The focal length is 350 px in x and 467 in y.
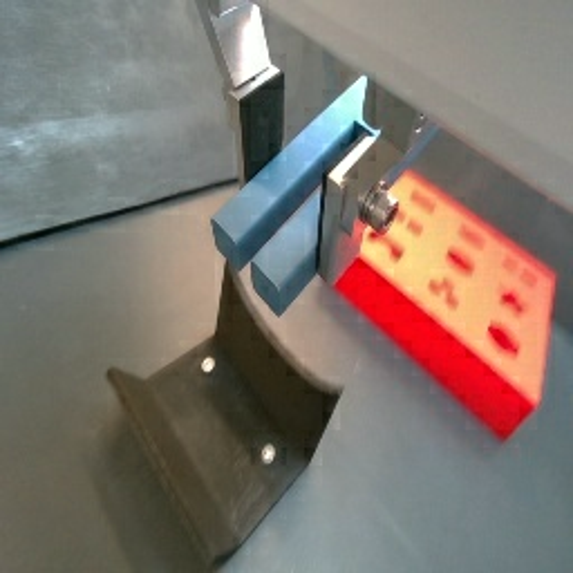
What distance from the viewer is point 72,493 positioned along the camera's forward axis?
22.5cm

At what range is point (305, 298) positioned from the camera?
395 millimetres

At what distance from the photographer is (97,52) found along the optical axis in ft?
1.27

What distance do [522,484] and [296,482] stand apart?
0.22 meters

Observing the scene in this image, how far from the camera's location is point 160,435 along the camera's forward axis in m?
0.24

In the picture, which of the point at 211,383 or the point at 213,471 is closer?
the point at 213,471

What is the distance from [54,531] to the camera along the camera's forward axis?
21.1 centimetres

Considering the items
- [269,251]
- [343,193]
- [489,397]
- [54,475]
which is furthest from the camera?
[489,397]

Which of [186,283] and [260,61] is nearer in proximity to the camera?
[260,61]

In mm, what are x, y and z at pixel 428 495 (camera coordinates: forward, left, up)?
(291, -125, -132)

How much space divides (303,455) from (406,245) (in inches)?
9.42

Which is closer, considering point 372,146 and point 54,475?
point 372,146

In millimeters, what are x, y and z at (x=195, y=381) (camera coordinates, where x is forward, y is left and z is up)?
(287, 69, -59)

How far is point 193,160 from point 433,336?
0.33m

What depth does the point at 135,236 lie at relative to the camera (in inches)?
14.98

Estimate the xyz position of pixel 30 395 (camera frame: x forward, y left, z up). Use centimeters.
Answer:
(25.4, 18.3, -6.0)

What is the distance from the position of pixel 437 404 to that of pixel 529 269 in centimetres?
23.4

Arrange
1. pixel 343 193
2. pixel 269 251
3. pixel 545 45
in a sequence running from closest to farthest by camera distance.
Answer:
pixel 545 45
pixel 343 193
pixel 269 251

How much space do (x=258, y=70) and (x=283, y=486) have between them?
0.21m

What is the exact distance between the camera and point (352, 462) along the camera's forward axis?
0.956 feet

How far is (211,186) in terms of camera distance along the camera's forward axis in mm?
475

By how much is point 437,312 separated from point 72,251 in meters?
0.37

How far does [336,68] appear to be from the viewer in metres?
0.65
